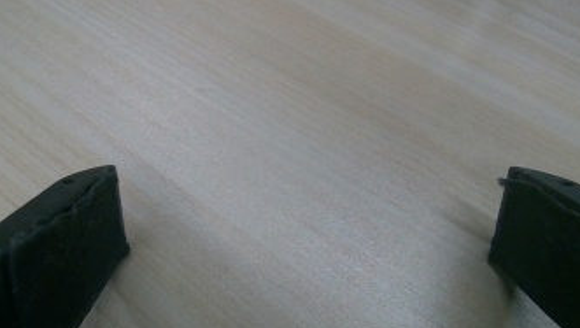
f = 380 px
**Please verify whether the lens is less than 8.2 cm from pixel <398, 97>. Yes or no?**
No.

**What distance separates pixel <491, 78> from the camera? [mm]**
125 mm or so.

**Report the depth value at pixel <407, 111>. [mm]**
It's about 118 mm away.

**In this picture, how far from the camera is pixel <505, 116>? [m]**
Estimated at 0.118 m.

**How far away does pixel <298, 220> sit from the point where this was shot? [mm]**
102 mm.

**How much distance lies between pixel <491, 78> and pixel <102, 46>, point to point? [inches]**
Straight line: 5.1 in.

